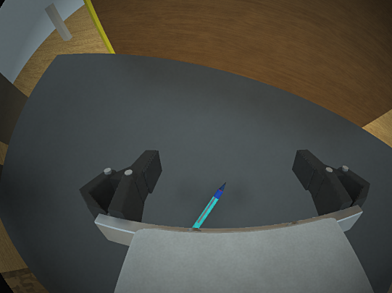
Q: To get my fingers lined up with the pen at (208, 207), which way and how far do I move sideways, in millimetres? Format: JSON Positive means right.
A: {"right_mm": -19}
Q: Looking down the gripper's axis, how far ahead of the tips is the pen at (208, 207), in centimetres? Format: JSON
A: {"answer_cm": 5.0}
